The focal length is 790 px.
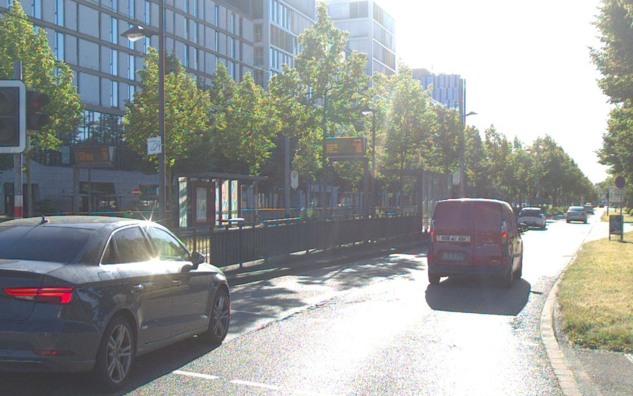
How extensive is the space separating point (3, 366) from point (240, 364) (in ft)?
9.83

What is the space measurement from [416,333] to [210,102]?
61.4 meters

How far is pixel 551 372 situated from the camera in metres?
7.93

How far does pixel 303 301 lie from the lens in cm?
1318

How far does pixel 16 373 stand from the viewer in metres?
5.37

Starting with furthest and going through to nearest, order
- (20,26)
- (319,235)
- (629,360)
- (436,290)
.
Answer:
(20,26)
(319,235)
(436,290)
(629,360)

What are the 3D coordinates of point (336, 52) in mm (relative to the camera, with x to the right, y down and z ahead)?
(593, -4188, 24174)

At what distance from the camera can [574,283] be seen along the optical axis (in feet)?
49.5

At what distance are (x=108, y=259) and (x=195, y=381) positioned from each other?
50.8 inches

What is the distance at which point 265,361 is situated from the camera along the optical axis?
8.04m

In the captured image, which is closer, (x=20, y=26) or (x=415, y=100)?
(x=20, y=26)

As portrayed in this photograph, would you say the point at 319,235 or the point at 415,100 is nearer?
the point at 319,235

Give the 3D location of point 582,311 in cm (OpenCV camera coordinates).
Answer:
(372, 151, 1119)

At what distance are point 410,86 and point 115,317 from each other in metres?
28.9

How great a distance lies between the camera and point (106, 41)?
7527 cm

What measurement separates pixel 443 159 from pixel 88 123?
61.5ft

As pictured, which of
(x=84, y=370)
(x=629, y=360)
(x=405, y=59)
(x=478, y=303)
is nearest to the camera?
(x=84, y=370)

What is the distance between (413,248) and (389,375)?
2294cm

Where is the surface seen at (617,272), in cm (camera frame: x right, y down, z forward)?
(688, 161, 1833)

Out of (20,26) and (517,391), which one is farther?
(20,26)

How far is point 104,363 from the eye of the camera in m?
6.32

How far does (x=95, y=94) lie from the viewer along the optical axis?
73.6 metres

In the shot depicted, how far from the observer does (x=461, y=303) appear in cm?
1357
